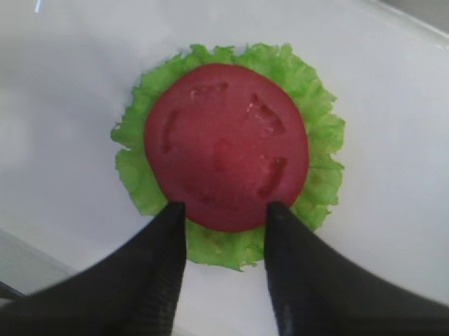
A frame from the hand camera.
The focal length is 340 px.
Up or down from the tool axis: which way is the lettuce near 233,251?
down
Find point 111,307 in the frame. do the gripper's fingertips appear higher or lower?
higher
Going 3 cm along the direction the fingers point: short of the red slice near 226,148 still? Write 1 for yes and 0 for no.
1
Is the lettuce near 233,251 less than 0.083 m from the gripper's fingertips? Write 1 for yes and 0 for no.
1
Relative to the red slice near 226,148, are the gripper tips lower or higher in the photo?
lower
